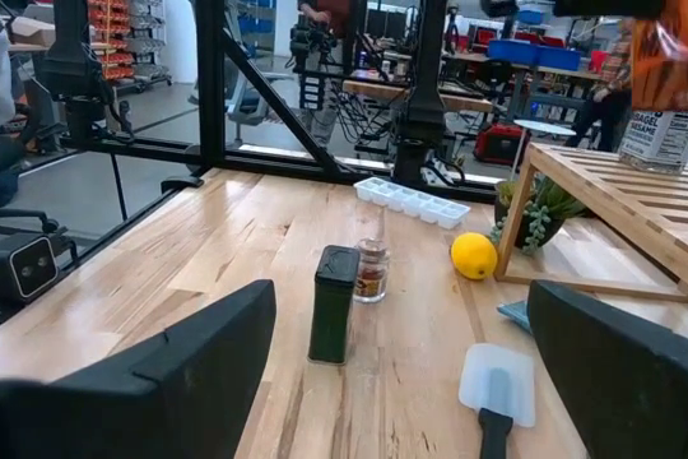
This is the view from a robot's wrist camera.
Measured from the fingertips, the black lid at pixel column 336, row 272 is 213 mm away.
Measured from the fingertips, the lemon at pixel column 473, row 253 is 390 mm away.
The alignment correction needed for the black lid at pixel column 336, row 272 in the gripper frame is 32 mm left and 89 mm down.
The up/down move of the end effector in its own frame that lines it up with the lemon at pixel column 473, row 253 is 142 mm down.
